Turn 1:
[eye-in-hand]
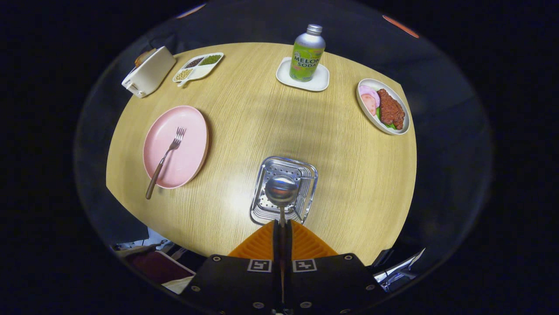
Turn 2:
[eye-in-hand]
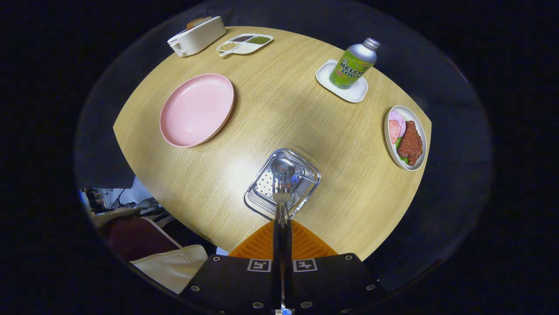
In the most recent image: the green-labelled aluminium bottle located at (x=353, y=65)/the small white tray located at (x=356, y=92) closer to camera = green-labelled aluminium bottle
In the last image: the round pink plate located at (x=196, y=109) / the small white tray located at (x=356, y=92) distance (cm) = 37.4
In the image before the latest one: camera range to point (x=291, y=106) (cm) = 28.1
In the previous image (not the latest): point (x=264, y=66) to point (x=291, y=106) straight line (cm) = 16.6
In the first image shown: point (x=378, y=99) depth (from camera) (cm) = 27.7
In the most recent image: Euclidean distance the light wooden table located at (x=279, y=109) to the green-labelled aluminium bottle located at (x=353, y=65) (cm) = 18.3
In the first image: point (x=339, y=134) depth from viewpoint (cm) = 27.8
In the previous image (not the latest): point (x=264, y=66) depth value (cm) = 29.1
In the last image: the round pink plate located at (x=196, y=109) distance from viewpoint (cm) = 25.7
